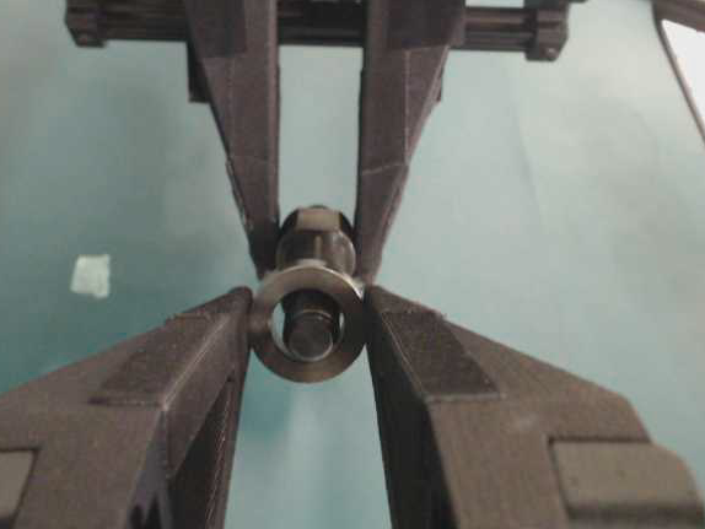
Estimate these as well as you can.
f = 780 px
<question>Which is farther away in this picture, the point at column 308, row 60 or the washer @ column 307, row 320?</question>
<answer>point at column 308, row 60</answer>
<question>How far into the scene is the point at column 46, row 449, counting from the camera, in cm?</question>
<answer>8</answer>
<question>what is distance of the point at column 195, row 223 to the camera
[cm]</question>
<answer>25</answer>
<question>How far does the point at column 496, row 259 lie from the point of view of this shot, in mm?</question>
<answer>293</answer>
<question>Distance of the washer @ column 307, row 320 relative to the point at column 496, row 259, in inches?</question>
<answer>6</answer>
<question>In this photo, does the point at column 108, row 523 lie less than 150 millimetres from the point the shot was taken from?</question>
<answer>Yes</answer>
